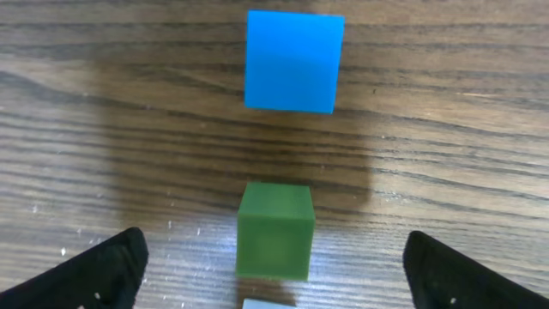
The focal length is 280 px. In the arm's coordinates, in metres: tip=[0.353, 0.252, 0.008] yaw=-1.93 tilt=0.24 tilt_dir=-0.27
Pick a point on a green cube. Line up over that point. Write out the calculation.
Green cube: pixel (275, 211)
Where the gripper would land: (274, 243)
Gap right in the image ≈ 0.000 m
Gap up in the image ≈ 0.013 m
Image right, in the arm's axes = (cos(yaw), sin(yaw)) = (cos(-1.93), sin(-1.93)) = (-0.352, -0.936)
Image up, in the arm's axes = (-sin(yaw), cos(yaw)) = (0.936, -0.352)
Move = gap right × image right + gap up × image up = 0.000 × (-0.352, -0.936) + 0.013 × (0.936, -0.352) = (0.012, -0.005) m
Target = tip + move = (0.353, 0.252) + (0.012, -0.005) = (0.365, 0.247) m
Length of the move = √(0.012² + (-0.005)²) = 0.013 m
Lined up before the move (within 0.02 m)? 0.013 < 0.02, so yes
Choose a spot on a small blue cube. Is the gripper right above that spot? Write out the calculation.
Small blue cube: pixel (294, 39)
Where the gripper would land: (274, 243)
Gap right in the image ≈ 0.005 m
Gap up in the image ≈ 0.067 m
Image right, in the arm's axes = (cos(yaw), sin(yaw)) = (cos(-1.93), sin(-1.93)) = (-0.352, -0.936)
Image up, in the arm's axes = (-sin(yaw), cos(yaw)) = (0.936, -0.352)
Move = gap right × image right + gap up × image up = 0.005 × (-0.352, -0.936) + 0.067 × (0.936, -0.352) = (0.061, -0.028) m
Target = tip + move = (0.353, 0.252) + (0.061, -0.028) = (0.414, 0.224) m
Length of the move = √(0.061² + (-0.028)²) = 0.067 m
Lined up (within 0.02 m)? 0.067 ≥ 0.02, so no
